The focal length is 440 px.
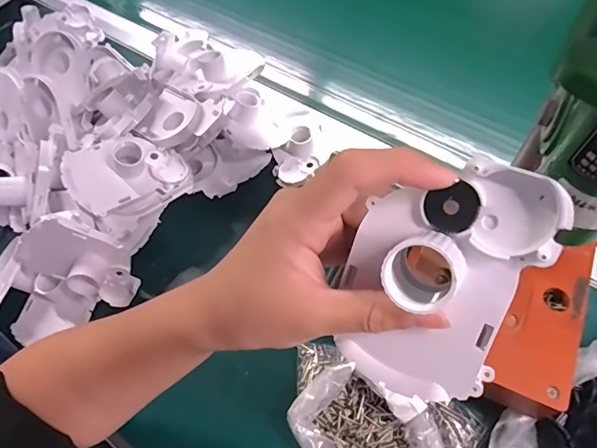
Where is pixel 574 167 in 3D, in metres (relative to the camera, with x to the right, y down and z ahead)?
(0.123, -0.025, 0.198)

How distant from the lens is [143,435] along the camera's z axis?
0.349 meters

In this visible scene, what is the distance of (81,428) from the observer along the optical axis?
0.909 ft

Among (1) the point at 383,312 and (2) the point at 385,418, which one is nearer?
(1) the point at 383,312

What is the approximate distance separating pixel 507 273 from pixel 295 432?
9.01 inches

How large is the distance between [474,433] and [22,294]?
416 mm

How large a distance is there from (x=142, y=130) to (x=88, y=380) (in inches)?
10.52

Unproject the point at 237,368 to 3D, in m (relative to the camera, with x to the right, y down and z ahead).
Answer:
(-0.053, 0.125, 0.382)

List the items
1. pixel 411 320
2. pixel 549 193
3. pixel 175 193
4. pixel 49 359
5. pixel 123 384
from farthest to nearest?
1. pixel 175 193
2. pixel 49 359
3. pixel 123 384
4. pixel 411 320
5. pixel 549 193

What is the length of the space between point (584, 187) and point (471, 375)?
0.101m

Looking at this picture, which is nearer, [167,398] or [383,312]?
[383,312]

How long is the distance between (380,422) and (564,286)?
0.173 m

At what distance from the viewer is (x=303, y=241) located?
0.589 ft

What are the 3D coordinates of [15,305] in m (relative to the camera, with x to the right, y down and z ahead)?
(-0.267, 0.077, 0.418)

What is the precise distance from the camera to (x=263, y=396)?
0.375 meters

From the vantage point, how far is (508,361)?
12.06 inches

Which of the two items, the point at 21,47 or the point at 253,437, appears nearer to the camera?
the point at 253,437

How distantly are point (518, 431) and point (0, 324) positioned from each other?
17.78 inches

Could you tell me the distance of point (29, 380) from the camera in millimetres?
280

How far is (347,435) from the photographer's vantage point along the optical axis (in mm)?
346

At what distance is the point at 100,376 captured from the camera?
0.254 metres

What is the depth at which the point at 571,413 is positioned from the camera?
0.317 metres

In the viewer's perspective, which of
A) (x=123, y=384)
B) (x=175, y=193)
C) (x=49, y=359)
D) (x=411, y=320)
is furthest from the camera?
(x=175, y=193)
